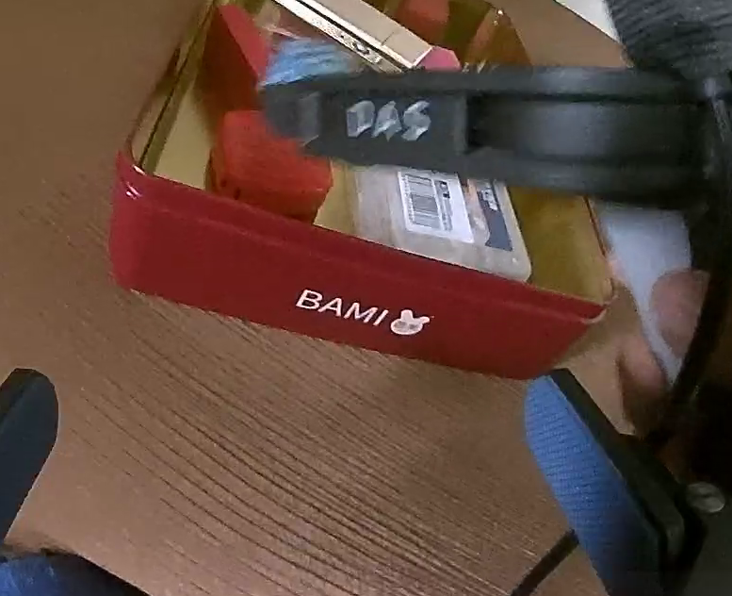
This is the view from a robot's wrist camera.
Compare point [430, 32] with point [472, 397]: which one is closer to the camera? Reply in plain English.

The nearer one is point [472, 397].

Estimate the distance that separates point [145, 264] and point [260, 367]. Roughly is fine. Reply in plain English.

~0.06 meters

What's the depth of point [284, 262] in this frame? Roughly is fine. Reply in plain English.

Depth: 0.18 meters.

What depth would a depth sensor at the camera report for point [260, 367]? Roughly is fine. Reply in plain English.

0.21 meters, roughly.

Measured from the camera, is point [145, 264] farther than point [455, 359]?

No

